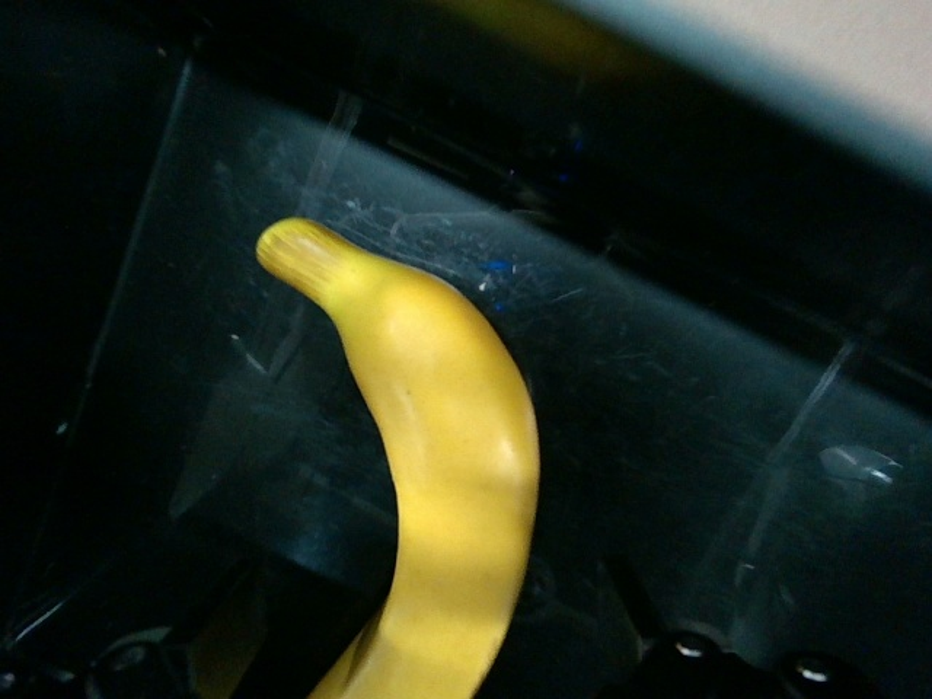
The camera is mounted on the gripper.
Prompt: In this image, is the yellow banana at (452, 468) less than 7.6 cm from the tips of the fingers?
(A) No
(B) Yes
Response: B

